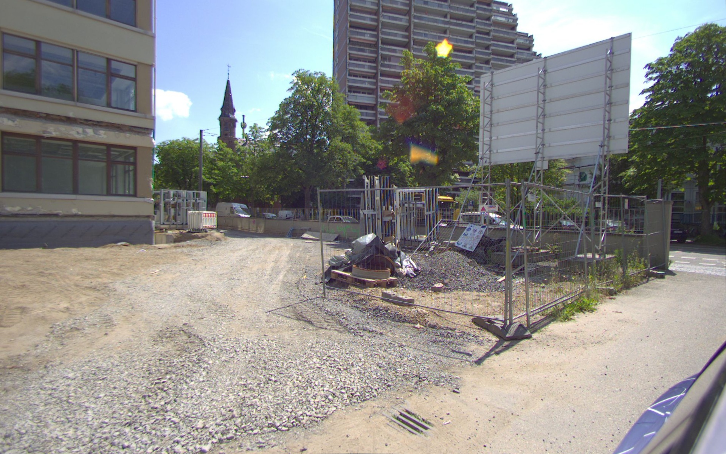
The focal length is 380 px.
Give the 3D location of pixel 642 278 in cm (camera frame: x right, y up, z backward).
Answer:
(685, -129, -904)

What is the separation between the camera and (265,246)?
16.9 m

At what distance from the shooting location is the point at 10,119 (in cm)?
1632

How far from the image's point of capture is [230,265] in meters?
10.8

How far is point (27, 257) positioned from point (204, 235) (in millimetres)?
10313

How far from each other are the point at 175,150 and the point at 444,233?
46.9 meters

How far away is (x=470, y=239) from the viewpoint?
12395 millimetres

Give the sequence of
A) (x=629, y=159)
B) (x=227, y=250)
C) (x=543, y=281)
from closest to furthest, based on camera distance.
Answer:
(x=543, y=281) → (x=227, y=250) → (x=629, y=159)

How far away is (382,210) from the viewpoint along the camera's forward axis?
999 centimetres

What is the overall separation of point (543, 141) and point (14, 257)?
1698cm

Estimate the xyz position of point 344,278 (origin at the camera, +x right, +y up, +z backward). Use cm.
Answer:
(-28, -111, -772)

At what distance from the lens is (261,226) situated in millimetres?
29360

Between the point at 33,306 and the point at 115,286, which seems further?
the point at 115,286

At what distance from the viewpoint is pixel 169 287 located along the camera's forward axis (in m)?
7.69

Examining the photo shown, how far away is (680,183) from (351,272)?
3371cm

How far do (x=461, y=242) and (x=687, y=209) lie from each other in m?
34.5

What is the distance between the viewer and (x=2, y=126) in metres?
16.1

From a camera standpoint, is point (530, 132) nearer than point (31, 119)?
Yes

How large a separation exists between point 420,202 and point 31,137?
57.9 feet

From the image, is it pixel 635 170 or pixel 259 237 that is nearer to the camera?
pixel 259 237

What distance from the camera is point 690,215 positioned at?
34.8 metres

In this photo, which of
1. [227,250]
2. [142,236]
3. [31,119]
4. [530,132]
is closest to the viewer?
[530,132]

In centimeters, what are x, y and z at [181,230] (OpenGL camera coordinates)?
(-1083, -44, -2297)
